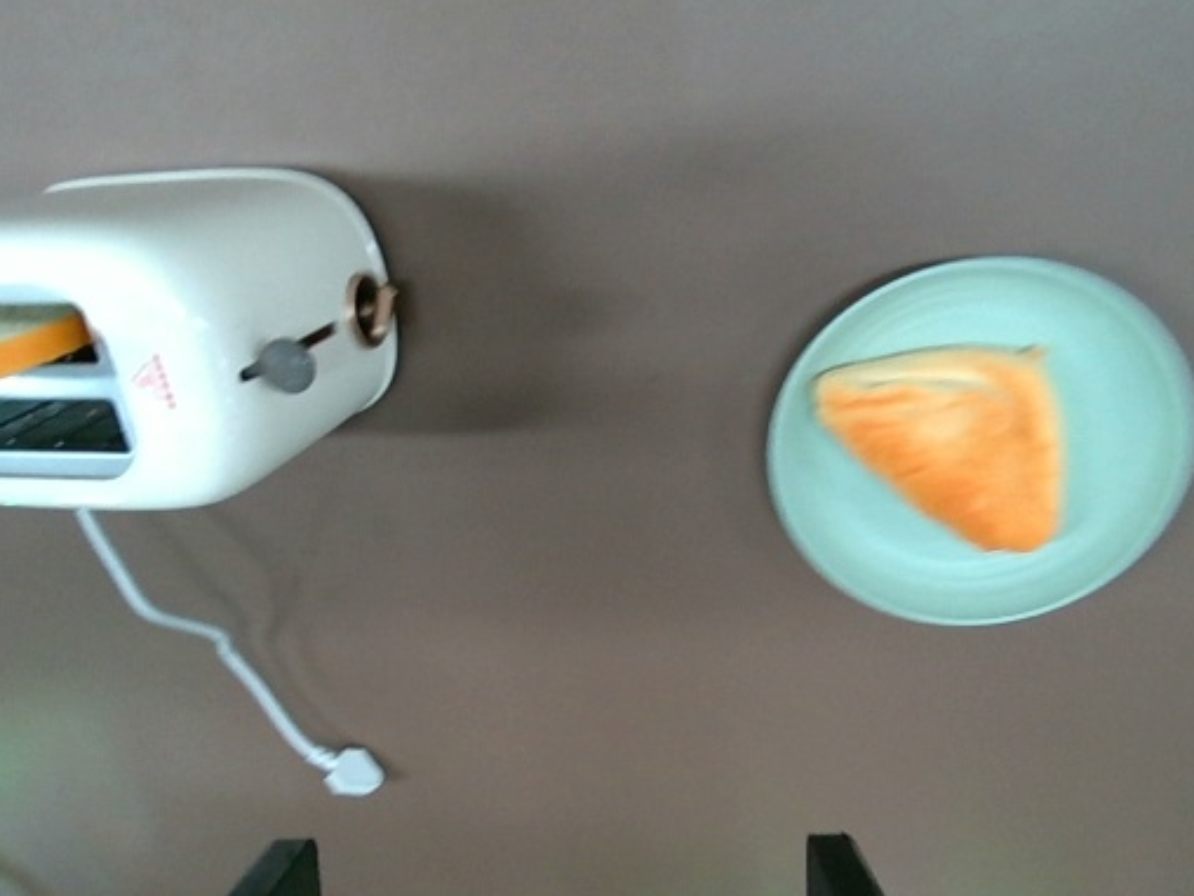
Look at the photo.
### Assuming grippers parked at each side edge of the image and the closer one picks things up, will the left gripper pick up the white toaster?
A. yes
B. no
A.

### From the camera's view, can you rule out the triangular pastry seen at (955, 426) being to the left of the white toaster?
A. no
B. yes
B.

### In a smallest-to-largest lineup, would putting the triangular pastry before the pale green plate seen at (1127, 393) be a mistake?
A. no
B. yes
A.

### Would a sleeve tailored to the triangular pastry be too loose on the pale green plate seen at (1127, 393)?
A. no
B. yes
A.

